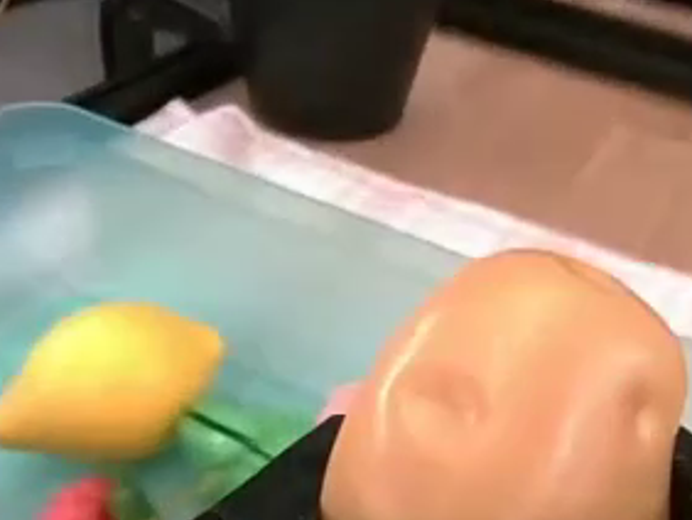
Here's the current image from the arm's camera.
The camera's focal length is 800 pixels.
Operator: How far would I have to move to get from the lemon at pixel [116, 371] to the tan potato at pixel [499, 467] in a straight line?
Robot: 0.156 meters
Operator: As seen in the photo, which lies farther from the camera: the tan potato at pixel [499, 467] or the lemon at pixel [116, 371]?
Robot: the lemon
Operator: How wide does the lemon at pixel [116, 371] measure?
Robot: 0.042 meters
